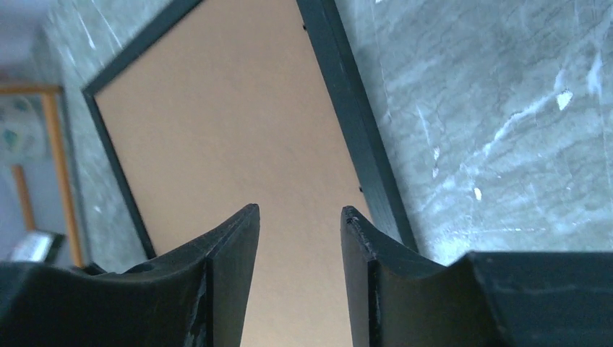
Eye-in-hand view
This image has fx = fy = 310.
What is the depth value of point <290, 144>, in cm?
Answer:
28 cm
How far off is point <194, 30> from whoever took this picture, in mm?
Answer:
307 mm
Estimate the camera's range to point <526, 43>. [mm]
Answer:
186 mm
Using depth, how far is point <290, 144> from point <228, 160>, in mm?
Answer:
80 mm
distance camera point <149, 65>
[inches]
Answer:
14 in
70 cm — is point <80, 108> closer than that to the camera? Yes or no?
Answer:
Yes
